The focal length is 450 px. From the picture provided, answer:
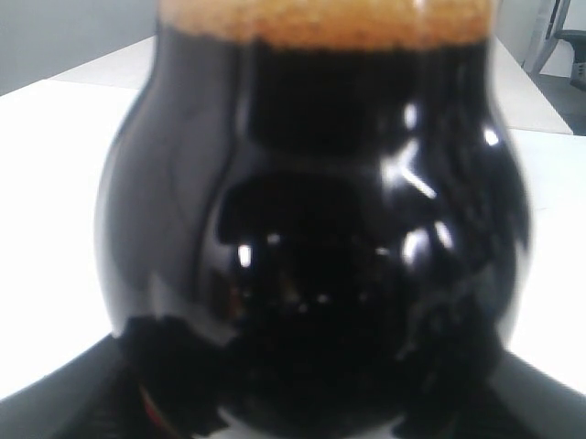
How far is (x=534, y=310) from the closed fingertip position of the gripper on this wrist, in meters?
0.215

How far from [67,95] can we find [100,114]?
8.7cm

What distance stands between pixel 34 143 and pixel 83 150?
5.5 cm

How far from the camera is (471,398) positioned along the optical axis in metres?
0.077

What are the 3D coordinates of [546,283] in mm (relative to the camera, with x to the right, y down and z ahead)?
(165, 54, 295)

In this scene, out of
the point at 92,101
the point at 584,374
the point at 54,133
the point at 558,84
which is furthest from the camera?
the point at 558,84

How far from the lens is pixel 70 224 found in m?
0.332

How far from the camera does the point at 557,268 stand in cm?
30.6

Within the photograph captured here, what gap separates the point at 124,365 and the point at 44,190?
0.343m

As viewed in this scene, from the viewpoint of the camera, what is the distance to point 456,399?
0.082 meters

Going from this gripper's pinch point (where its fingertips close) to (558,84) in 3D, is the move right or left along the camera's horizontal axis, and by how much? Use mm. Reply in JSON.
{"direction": "right", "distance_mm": 878}

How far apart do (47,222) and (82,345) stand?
12.9cm

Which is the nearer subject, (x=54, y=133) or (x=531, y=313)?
(x=531, y=313)

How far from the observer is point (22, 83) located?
1.009 meters

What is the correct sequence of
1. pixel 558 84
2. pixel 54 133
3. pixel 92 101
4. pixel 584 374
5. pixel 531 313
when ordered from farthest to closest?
pixel 558 84
pixel 92 101
pixel 54 133
pixel 531 313
pixel 584 374

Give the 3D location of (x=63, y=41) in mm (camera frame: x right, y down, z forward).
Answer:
(-555, -384, 1108)

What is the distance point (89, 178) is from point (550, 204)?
0.384 metres

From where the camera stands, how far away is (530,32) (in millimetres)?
2090

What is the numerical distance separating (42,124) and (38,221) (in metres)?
0.201

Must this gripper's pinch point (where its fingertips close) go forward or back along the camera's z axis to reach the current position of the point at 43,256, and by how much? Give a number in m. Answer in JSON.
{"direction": "forward", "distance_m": 0.182}

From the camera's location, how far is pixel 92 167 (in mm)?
409

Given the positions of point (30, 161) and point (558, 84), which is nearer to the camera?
point (30, 161)

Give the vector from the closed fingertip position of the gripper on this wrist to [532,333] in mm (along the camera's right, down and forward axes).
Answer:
(136, 45, 140)

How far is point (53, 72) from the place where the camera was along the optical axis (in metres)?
1.090

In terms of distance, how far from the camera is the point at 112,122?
1.644 feet

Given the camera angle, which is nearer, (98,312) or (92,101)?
(98,312)

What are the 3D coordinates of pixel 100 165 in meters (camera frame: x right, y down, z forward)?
(-0.173, -0.030, 0.411)
